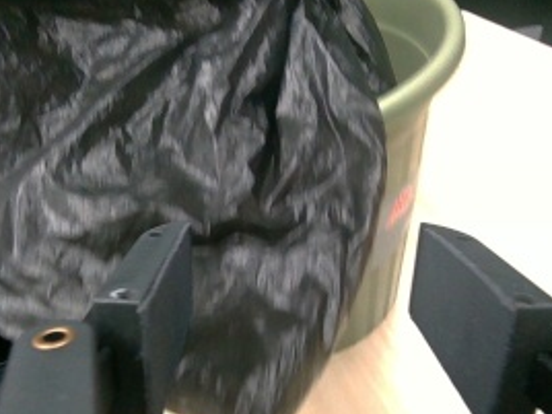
Can you tell how far the spot at column 423, row 21 is from the camera in cm? Round it.
26 cm
When you look at this picture and think about how far things are from the camera, which would you say is nearer, the bin located at column 415, row 36 or the spot at column 163, row 211?
the spot at column 163, row 211
From where this photo was taken, how far away is the bag located at column 81, row 106 in cm? Round it.
19 cm
